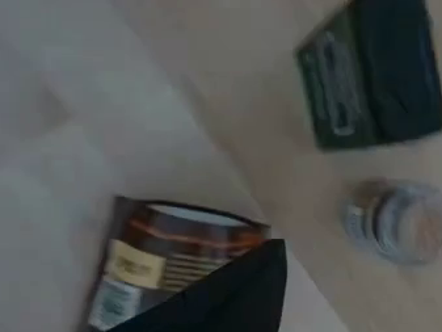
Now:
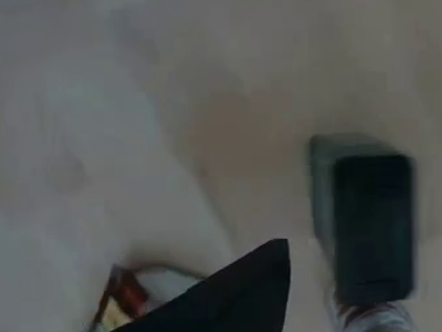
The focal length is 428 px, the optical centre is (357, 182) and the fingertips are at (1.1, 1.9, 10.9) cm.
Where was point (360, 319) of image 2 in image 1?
[388, 203]
